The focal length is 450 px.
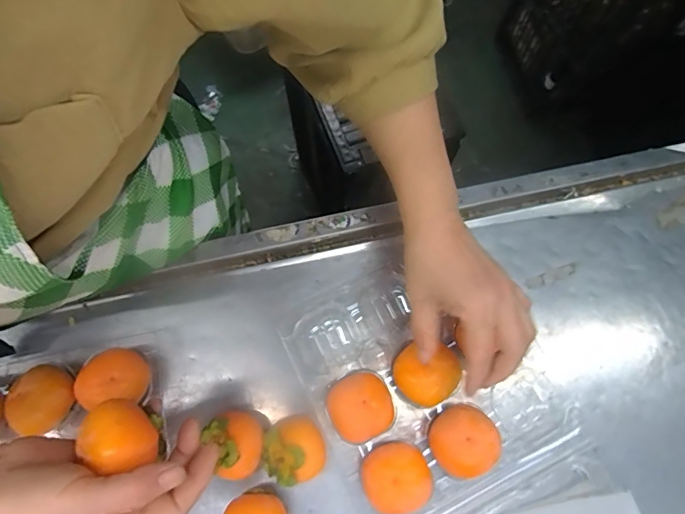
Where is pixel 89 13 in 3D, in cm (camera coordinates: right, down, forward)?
(-8.5, -8.2, 15.1)

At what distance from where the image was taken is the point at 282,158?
4.450ft

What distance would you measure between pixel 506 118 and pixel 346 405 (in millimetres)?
1367

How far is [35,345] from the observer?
0.43m

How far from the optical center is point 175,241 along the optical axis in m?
0.40

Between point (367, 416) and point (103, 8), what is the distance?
31.7 centimetres

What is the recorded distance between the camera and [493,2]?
148.4 cm

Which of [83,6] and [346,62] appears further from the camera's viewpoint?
[346,62]

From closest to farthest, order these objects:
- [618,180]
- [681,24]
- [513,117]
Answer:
[618,180]
[681,24]
[513,117]

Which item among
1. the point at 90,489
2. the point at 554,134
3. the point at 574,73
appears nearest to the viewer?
the point at 90,489

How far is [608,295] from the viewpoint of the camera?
17.29 inches

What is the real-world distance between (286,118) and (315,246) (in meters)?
1.04

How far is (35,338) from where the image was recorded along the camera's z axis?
42.8cm

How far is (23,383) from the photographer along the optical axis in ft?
1.22

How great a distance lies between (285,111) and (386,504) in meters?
1.25

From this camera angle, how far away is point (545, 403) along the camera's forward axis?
0.41 meters

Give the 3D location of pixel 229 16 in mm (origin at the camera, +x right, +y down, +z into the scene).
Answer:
(-52, -111, 208)

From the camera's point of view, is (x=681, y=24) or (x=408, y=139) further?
(x=681, y=24)

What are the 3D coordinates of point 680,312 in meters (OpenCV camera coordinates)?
(0.328, 0.054, 0.436)

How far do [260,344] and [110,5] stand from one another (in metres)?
0.32

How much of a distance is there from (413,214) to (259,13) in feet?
0.57

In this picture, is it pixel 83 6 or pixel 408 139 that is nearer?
pixel 83 6

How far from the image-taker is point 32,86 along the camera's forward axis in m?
0.17
